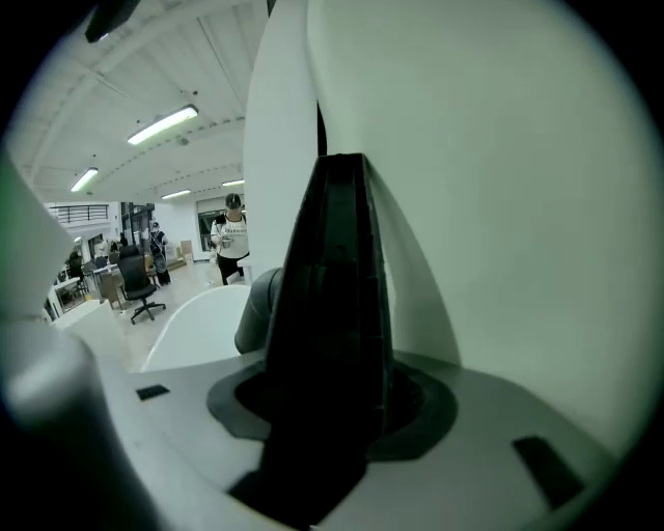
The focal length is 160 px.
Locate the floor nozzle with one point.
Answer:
(332, 301)

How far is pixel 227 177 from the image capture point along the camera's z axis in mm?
3659

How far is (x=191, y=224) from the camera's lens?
4881mm

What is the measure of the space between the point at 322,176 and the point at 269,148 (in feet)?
1.178

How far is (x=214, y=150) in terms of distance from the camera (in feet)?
7.880

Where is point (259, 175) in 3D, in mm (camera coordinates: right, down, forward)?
(-196, -245, 363)

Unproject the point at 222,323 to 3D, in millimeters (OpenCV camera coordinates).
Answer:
(-765, 393, 920)

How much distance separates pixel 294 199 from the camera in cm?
39.0

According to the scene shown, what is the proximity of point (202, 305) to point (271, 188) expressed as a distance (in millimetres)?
1022

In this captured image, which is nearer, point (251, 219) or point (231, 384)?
point (231, 384)

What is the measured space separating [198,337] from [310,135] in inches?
48.97

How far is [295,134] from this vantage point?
13.57 inches

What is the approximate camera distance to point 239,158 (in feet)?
9.955

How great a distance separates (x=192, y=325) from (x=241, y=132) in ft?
9.287

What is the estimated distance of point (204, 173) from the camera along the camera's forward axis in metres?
3.293

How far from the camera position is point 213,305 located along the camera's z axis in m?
0.931

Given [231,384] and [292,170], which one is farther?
[292,170]
